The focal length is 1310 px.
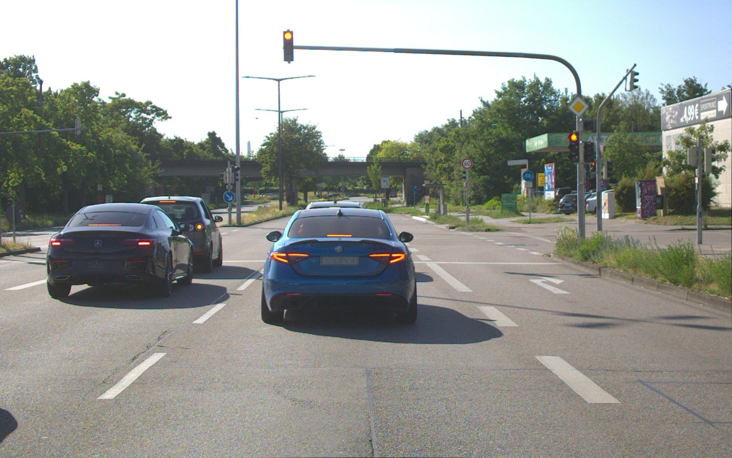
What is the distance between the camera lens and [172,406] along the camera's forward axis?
981 cm

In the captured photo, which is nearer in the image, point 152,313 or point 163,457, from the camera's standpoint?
point 163,457

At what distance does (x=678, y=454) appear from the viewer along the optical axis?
8.06 metres

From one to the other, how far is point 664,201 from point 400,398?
191 ft

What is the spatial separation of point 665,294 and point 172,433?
14916mm

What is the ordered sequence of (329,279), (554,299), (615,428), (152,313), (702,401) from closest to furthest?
(615,428) < (702,401) < (329,279) < (152,313) < (554,299)

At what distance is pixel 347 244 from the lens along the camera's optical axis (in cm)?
1524

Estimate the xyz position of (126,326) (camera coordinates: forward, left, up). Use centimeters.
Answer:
(1553, 282, -121)

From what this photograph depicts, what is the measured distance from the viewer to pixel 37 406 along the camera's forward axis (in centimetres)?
964

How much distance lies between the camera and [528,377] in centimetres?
1138

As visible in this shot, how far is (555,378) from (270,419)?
3269mm

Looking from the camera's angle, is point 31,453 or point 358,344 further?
point 358,344

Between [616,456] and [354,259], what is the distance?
24.9 ft

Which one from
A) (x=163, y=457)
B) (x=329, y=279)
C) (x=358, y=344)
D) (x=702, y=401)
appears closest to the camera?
(x=163, y=457)

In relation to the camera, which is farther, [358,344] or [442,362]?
[358,344]

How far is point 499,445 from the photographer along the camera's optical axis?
827 centimetres

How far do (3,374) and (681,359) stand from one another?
648cm

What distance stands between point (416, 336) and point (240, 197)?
5692 cm

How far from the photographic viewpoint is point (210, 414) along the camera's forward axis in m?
9.36

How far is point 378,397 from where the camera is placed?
10.2 metres

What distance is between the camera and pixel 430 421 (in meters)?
9.04

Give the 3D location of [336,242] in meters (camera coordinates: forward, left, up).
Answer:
(15.39, 0.32, -0.21)

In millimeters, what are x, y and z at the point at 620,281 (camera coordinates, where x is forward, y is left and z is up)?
(25324, -4989, -1092)
